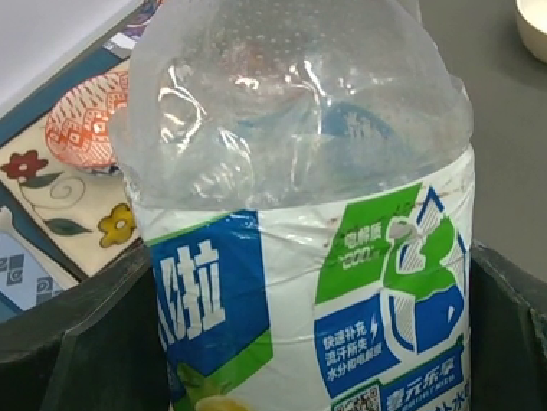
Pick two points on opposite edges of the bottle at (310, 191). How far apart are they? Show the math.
Actual span ~ 6.2 cm
Endpoints: (127, 191), (472, 191)
Span in the image = 472 - 127 = 345 px
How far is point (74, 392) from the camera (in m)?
0.083
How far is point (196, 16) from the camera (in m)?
0.098
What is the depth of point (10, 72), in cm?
66.8
